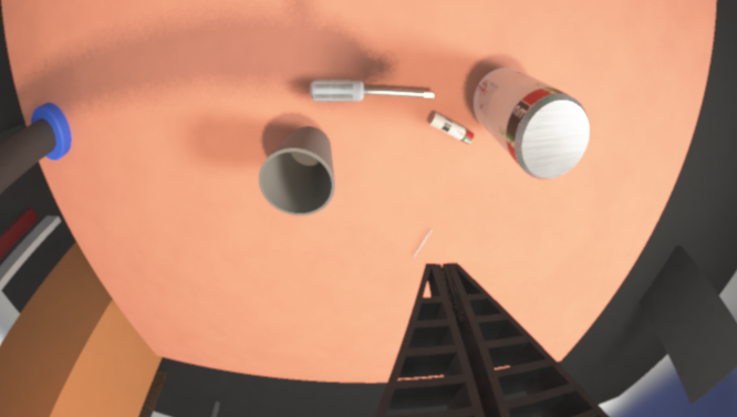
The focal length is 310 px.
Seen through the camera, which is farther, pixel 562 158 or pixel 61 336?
pixel 61 336

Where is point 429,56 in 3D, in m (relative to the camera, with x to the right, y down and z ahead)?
(0.062, -0.146, 0.276)

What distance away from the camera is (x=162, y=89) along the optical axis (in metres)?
0.278

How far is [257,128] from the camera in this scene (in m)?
0.314

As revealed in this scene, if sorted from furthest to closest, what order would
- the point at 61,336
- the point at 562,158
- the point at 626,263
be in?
the point at 61,336 > the point at 626,263 > the point at 562,158

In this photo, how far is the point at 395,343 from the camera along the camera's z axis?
1.822 feet

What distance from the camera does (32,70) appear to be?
0.741ft

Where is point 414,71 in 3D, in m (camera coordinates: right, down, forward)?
(0.047, -0.134, 0.284)

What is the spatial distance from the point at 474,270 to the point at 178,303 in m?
0.524

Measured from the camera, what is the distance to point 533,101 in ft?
0.657

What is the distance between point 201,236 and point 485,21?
442 mm

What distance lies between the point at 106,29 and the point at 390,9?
322mm

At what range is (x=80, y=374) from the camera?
57.1cm

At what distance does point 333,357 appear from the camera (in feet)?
1.927

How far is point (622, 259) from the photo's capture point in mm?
457

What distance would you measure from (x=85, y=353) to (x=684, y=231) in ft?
10.032
